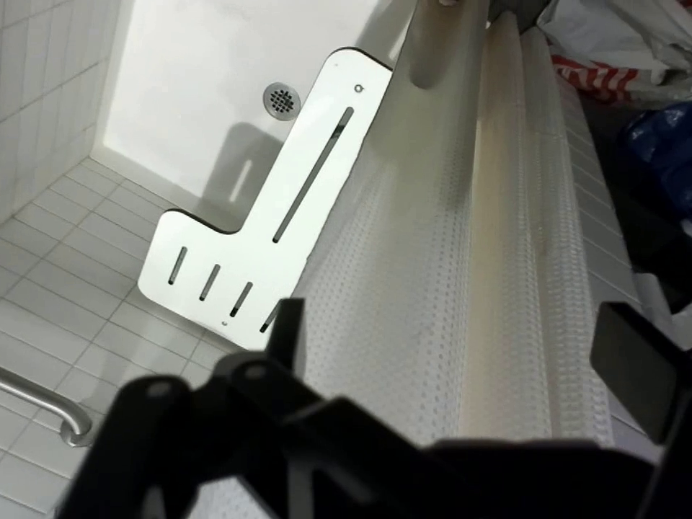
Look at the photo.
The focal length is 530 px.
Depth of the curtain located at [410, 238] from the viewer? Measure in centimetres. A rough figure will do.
That's 50 centimetres.

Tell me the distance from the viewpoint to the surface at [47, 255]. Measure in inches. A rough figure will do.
56 inches, roughly.

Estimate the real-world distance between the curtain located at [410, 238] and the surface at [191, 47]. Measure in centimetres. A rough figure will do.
It's about 126 centimetres.

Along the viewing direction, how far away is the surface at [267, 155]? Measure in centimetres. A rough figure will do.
About 170 centimetres from the camera.

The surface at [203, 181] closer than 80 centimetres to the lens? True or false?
false

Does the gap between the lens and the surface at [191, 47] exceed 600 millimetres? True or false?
true

